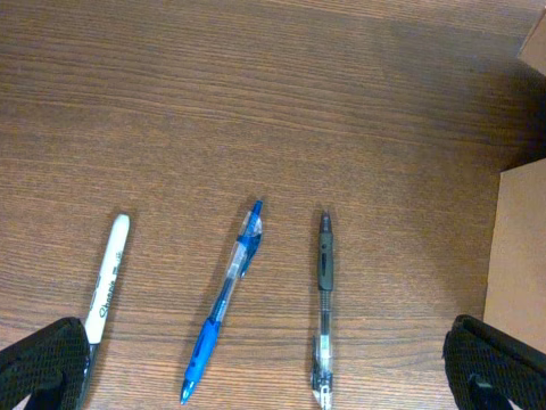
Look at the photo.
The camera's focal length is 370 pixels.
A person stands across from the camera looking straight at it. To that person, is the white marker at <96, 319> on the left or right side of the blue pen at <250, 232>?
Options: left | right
right
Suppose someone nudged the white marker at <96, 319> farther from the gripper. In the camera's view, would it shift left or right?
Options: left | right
left
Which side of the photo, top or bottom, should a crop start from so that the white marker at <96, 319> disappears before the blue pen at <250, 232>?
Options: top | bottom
bottom
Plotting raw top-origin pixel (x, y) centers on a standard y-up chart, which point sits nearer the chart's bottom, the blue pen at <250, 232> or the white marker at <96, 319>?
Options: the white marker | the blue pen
the blue pen
